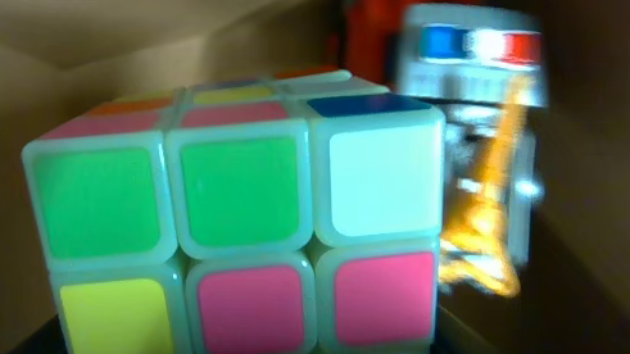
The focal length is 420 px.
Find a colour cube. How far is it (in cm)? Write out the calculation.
Position in the image: (191, 181)
Edges: (44, 252), (441, 203)
Apparent size = sqrt((441 - 44)^2 + (252 - 203)^2) = 400 px
True size: about 5.6 cm
Distance from the camera = focal length * true size / apparent size = 420 * 5.6 / 400 = 5.9 cm
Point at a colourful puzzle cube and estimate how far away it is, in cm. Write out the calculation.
Position in the image: (250, 294)
Edges: (191, 317), (315, 305)
Apparent size = sqrt((315 - 191)^2 + (317 - 305)^2) = 125 px
True size: about 1.8 cm
Distance from the camera = focal length * true size / apparent size = 420 * 1.8 / 125 = 6.0 cm
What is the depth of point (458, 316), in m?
0.191
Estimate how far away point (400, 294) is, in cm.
6.2
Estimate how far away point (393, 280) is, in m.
0.061
